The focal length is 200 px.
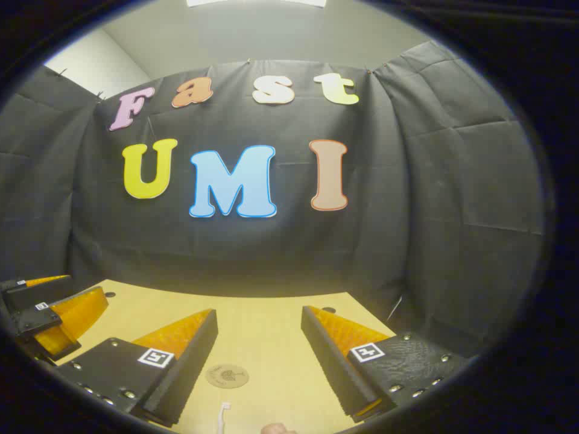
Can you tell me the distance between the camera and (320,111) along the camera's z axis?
28.83 inches

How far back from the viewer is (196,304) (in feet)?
1.69

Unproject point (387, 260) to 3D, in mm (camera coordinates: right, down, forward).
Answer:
(416, 198, 719)

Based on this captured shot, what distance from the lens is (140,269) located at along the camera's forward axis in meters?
0.64

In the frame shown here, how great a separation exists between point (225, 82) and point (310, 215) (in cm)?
83.2

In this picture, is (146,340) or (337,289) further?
(337,289)

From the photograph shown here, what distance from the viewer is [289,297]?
2.151ft

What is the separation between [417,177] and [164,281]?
117.7 cm

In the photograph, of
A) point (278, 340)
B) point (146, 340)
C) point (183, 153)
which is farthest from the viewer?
point (183, 153)

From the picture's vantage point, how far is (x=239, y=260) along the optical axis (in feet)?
2.28

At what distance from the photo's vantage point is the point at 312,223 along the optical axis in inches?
28.33

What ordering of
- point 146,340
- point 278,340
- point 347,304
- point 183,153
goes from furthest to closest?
point 183,153 > point 347,304 > point 278,340 > point 146,340

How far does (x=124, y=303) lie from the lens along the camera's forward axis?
39.0 centimetres

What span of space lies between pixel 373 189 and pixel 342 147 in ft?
0.74

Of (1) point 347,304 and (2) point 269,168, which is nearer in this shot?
(1) point 347,304

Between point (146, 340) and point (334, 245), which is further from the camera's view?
point (334, 245)

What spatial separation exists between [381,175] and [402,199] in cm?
14.7

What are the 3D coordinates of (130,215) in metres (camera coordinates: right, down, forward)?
(-0.690, -0.014, 0.642)

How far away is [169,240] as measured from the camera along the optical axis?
671mm

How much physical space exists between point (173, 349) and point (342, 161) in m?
0.80

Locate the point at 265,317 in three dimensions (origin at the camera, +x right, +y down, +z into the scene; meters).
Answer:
(-0.060, 0.332, 0.493)

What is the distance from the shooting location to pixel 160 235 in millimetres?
666

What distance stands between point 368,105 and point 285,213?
2.376ft
